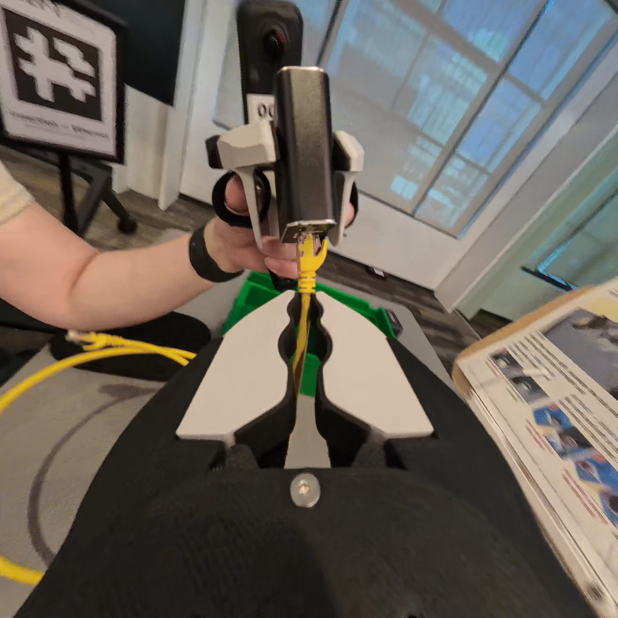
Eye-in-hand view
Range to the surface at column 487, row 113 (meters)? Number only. 2.50
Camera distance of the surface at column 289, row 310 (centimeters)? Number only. 11
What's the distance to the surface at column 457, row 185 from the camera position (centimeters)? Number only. 287
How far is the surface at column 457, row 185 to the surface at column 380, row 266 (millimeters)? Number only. 1186
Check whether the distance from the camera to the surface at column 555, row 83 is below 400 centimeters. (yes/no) Yes.
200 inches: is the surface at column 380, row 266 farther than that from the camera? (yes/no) No.
